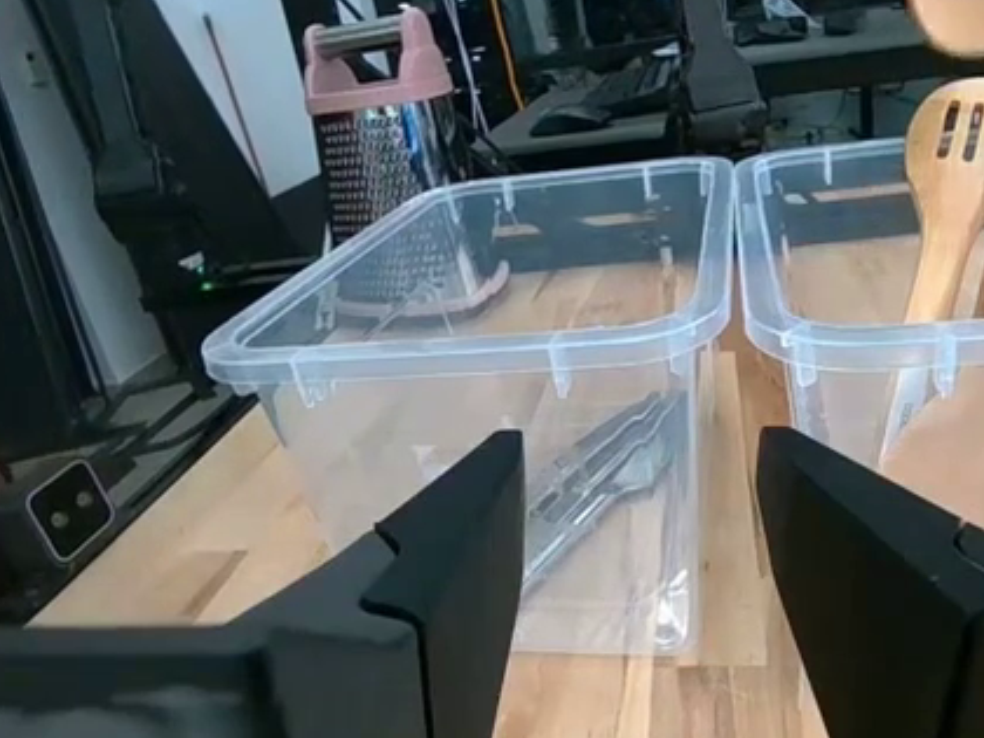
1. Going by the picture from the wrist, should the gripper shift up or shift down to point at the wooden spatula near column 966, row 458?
down
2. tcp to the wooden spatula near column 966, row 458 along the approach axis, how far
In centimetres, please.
about 9 cm
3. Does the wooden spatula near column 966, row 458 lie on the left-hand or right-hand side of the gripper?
right
